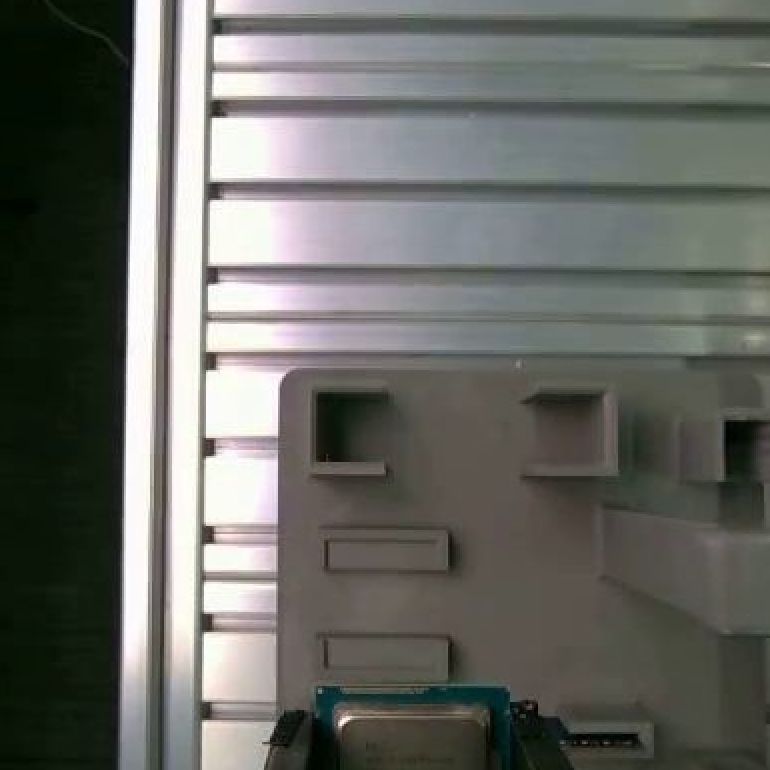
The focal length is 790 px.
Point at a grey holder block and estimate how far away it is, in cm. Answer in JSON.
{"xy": [747, 583], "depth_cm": 21.5}
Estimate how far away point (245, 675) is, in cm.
36.0
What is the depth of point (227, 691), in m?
0.360
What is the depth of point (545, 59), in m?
0.370
